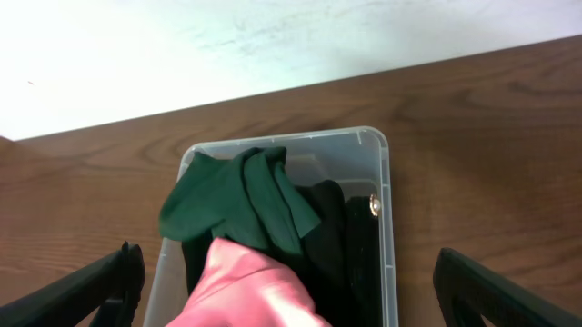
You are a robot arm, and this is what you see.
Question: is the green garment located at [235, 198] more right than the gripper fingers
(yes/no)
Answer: no

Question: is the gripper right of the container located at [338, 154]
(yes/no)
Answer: no

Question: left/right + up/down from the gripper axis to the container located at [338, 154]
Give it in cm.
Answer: 6.7 cm to the right, then 8.8 cm down

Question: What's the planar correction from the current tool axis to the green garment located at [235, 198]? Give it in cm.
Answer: 6.0 cm to the left, then 9.9 cm down

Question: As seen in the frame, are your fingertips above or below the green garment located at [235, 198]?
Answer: below

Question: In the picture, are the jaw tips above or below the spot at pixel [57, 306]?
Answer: above

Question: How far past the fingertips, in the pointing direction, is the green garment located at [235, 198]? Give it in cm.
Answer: 20.4 cm

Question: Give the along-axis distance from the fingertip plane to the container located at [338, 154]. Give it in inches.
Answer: 11.9 in

